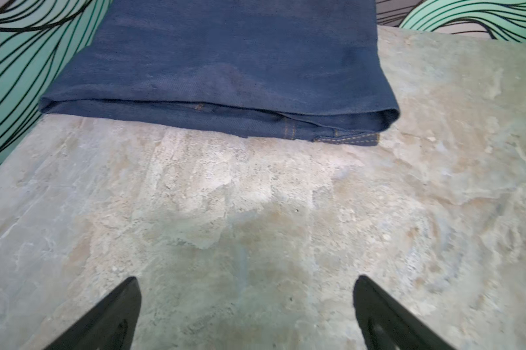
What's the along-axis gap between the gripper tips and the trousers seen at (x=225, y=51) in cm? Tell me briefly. 21.8 centimetres more.
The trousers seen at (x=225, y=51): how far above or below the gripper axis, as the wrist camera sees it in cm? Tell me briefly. 7.7 centimetres up in the wrist view.
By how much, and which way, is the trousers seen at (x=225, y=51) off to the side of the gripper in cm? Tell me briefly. For the trousers seen at (x=225, y=51): 2.0 centimetres to the left.
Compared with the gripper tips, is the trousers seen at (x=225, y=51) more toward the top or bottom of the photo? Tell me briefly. The trousers seen at (x=225, y=51) is closer to the top edge than the gripper tips.
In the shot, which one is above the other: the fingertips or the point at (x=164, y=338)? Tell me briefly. The fingertips appear above the point at (x=164, y=338) in the shot.
